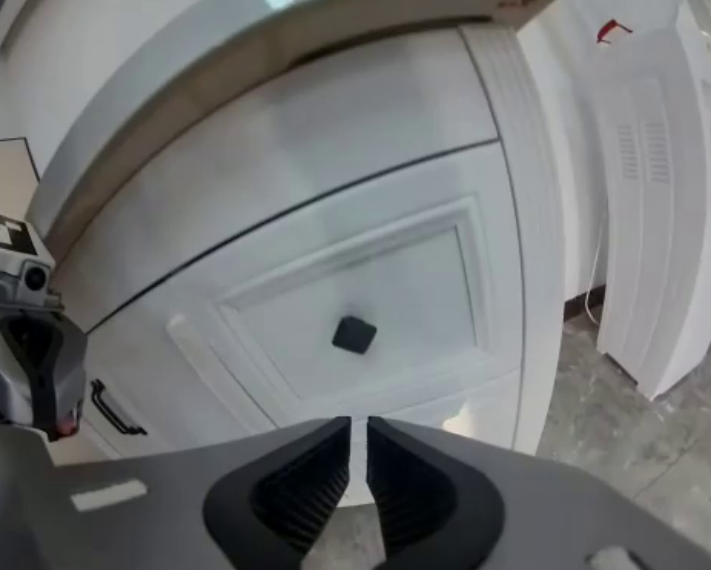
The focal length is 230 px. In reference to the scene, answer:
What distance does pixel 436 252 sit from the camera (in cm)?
17.6

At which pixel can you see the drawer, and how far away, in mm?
[386, 277], 185 mm

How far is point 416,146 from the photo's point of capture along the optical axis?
14.8 centimetres

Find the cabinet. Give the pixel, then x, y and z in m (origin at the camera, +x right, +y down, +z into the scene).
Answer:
[535,246], at (0.153, -0.035, 0.170)

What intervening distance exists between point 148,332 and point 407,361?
11.00 inches

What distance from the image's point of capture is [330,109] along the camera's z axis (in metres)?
0.138

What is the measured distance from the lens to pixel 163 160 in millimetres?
142

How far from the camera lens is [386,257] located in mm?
178

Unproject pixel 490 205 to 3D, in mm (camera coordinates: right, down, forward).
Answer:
(101, -62, 159)

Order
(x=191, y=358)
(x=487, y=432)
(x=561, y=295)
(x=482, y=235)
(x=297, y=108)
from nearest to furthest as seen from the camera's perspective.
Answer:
1. (x=297, y=108)
2. (x=482, y=235)
3. (x=561, y=295)
4. (x=191, y=358)
5. (x=487, y=432)

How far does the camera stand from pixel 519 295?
18.7 centimetres

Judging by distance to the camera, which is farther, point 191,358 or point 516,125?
point 191,358

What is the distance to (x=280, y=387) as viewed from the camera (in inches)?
8.87

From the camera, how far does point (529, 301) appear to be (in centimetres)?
18.9

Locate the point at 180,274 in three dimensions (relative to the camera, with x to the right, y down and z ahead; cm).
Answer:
(-15.4, -1.2, 17.9)

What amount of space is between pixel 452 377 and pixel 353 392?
4.08 inches

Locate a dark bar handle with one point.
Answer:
[111, 415]

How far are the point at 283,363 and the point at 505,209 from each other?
0.778 ft

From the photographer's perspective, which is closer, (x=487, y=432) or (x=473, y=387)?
(x=473, y=387)

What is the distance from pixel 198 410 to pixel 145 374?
8.6 centimetres
